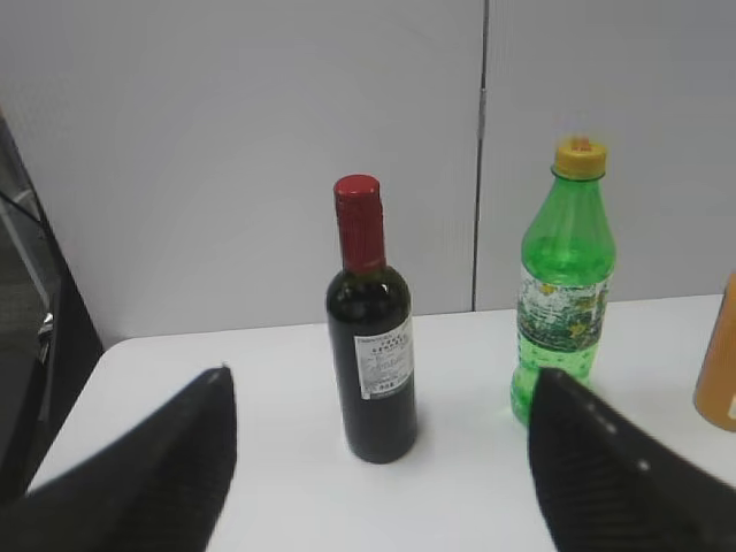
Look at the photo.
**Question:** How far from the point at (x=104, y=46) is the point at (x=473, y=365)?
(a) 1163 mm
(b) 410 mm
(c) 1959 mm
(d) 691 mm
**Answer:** b

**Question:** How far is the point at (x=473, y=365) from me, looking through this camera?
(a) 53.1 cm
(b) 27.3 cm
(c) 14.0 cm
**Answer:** a

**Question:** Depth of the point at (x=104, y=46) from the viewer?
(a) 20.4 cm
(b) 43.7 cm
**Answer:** b

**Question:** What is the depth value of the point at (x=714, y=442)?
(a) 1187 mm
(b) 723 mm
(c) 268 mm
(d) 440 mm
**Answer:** d

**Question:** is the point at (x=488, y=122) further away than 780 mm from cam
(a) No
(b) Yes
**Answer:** a

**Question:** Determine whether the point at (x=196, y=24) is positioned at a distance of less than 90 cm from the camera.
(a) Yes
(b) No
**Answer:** a

